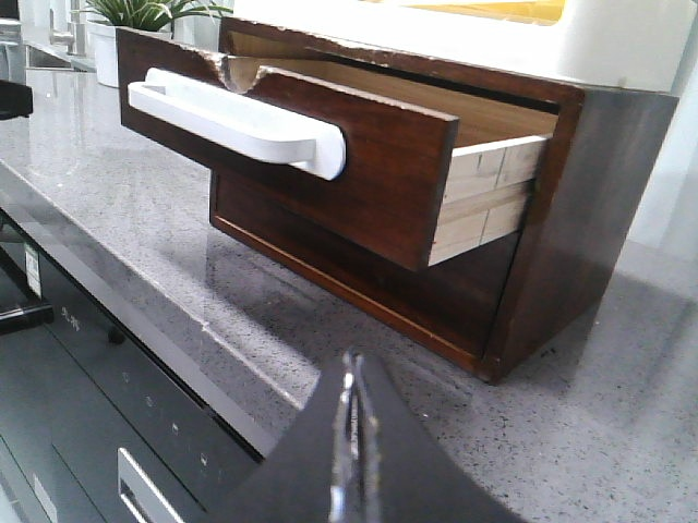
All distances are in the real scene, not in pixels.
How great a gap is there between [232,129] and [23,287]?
57.4cm

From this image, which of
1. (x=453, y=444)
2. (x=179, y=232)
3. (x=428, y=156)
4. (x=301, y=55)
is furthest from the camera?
(x=179, y=232)

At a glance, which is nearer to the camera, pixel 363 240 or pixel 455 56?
pixel 363 240

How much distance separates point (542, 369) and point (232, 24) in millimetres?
405

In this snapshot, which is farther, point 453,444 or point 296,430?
point 453,444

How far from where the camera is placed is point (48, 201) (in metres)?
0.581

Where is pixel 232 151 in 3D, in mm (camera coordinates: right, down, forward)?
(-80, -66, 357)

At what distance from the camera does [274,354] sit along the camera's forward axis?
15.10 inches

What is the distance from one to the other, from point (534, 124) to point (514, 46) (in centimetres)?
5.0

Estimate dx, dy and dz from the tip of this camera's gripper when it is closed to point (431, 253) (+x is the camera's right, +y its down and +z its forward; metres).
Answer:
(0.041, -0.030, 0.169)

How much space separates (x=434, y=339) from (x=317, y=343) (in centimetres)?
8.9

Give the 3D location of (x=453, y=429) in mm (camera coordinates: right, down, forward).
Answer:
(63, 113, 337)

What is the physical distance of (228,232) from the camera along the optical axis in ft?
1.852

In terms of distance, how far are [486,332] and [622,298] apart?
0.275 m

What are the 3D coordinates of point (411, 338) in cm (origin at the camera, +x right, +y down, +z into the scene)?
(4.6, 7.0, 42.4)

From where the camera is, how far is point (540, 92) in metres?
0.325

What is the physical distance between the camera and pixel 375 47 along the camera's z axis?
0.395m

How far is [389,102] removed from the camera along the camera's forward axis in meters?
0.269

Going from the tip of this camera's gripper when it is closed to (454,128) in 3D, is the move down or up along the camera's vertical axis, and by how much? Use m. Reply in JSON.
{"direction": "up", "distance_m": 0.090}

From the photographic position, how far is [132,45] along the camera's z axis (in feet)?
1.366

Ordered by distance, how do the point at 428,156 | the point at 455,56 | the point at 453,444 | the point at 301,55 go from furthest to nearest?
the point at 301,55 → the point at 455,56 → the point at 453,444 → the point at 428,156

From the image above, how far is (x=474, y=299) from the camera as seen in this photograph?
0.379 metres

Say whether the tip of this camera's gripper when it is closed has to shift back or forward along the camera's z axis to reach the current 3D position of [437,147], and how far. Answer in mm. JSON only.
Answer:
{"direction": "forward", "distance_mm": 139}

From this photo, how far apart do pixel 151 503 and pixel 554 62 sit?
0.549 meters

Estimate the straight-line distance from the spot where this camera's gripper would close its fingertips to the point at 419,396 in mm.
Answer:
258

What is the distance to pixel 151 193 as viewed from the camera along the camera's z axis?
2.123 feet

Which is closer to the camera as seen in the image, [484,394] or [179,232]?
[484,394]
